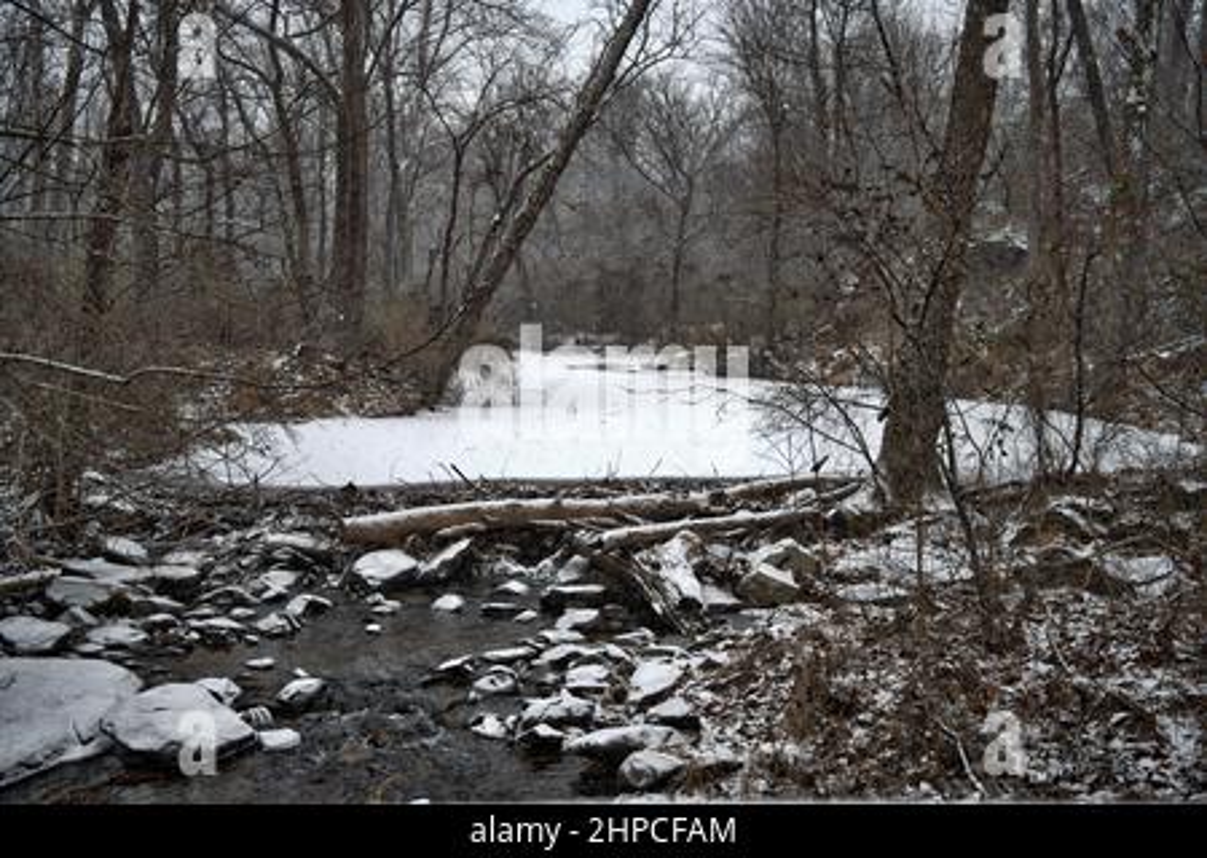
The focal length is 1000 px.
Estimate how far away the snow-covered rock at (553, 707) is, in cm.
509.8
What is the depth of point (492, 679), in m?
5.65
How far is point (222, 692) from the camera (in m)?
5.46
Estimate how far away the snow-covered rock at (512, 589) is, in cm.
754.3
